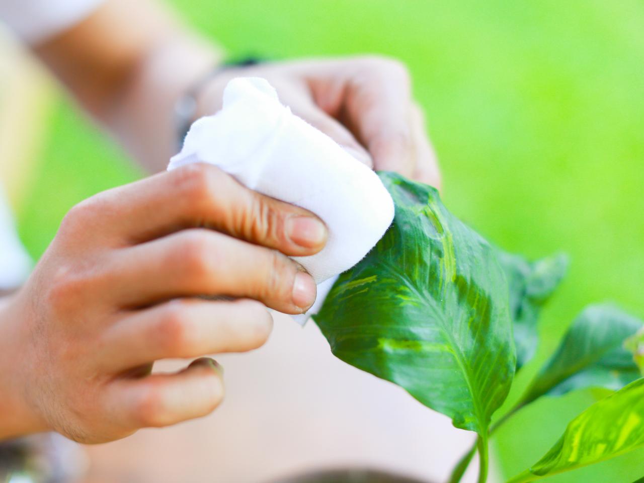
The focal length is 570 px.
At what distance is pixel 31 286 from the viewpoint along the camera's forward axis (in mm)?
325

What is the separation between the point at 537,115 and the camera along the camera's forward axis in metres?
1.62

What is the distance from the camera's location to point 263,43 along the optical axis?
1.89 metres

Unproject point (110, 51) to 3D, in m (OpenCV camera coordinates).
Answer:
(-0.35, -0.31, 0.94)

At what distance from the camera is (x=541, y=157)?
60.2 inches

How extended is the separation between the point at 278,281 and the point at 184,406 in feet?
0.26

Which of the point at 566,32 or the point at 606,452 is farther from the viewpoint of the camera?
the point at 566,32

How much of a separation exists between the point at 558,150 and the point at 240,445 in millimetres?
1282

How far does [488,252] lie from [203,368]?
18 centimetres

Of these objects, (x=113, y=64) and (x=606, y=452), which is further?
(x=113, y=64)

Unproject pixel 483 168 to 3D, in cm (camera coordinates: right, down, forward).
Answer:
(43, -20, 153)

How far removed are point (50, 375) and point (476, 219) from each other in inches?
48.8

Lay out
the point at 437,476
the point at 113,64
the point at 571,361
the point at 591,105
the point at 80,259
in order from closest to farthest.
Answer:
the point at 80,259
the point at 571,361
the point at 437,476
the point at 113,64
the point at 591,105

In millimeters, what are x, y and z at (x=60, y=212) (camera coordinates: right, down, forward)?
(-704, -78, 1542)

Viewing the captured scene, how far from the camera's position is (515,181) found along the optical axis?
4.90 feet

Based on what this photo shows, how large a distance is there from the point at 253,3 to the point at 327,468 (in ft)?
6.34

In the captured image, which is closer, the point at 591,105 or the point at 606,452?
the point at 606,452

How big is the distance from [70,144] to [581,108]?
4.93 ft

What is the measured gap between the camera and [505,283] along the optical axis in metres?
0.35

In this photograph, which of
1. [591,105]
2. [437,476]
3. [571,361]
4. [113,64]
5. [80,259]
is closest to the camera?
[80,259]

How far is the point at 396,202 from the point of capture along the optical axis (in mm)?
336

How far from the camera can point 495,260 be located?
0.34m

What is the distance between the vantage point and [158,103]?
0.89 m
